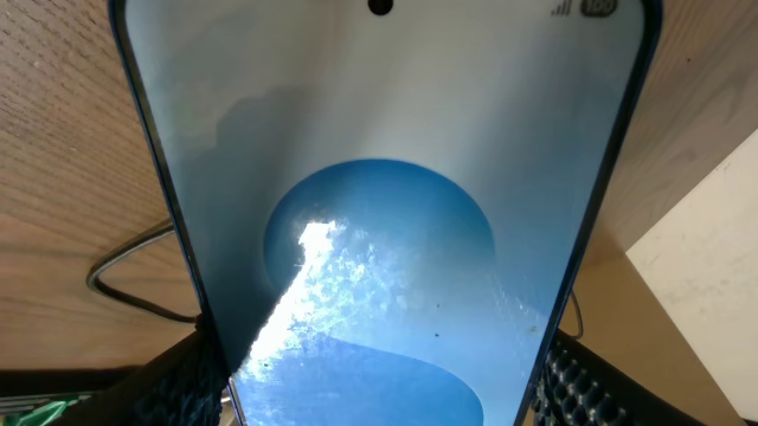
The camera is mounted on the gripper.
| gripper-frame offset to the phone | Right by 0 in / up by 2 in / back by 0 in. |
